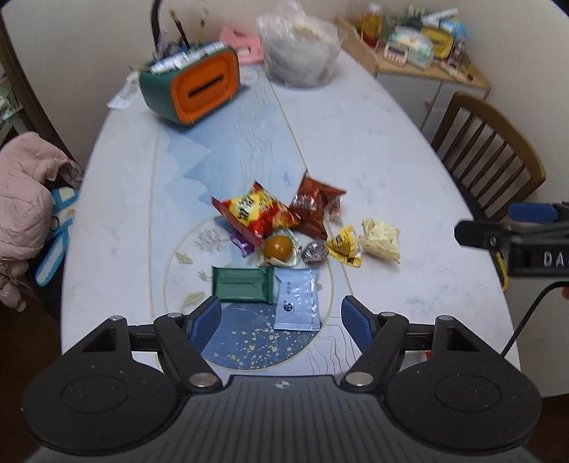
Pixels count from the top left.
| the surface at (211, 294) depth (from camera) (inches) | 14.5 |
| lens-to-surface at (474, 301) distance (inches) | 14.3 |
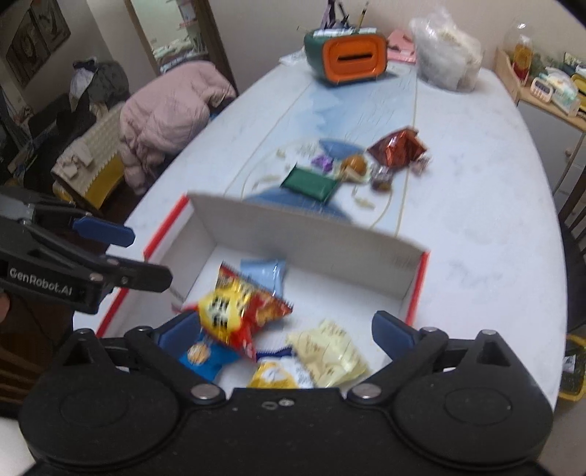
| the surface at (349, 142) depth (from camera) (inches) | 19.0 |
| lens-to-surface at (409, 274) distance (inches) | 10.3 |
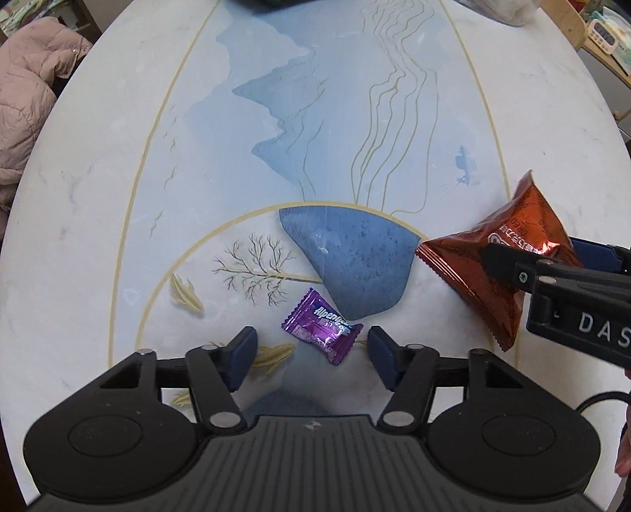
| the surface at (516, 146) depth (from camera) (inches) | 8.1 |
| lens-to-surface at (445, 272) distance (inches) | 7.0 |
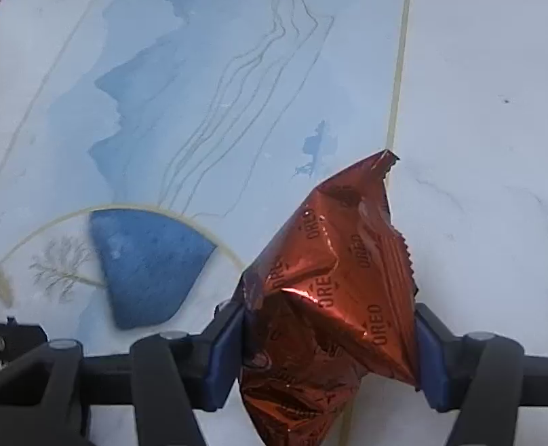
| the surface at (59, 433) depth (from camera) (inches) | 2.4 |
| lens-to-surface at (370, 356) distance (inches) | 4.5 |
